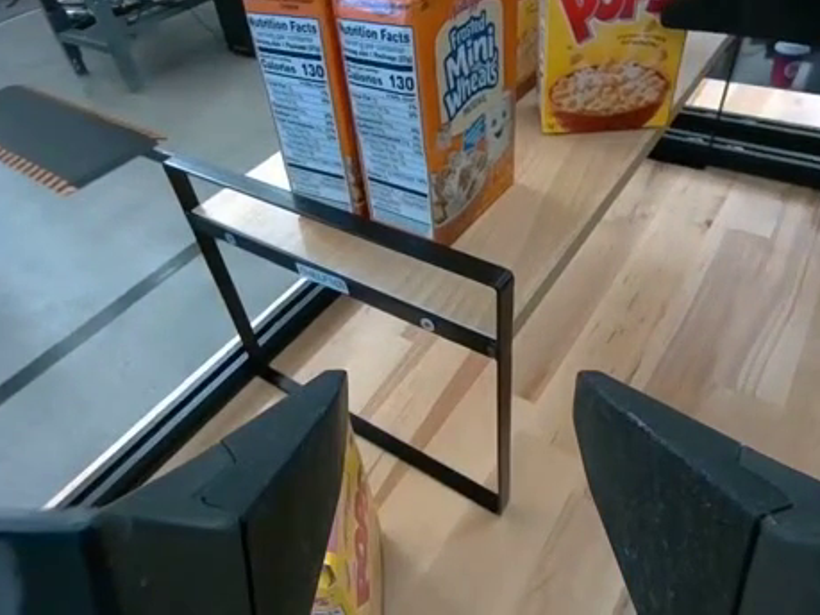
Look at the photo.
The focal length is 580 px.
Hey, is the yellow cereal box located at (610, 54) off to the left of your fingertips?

No.

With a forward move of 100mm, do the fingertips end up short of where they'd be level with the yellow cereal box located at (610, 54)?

Yes.

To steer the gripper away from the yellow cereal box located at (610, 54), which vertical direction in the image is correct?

Down.

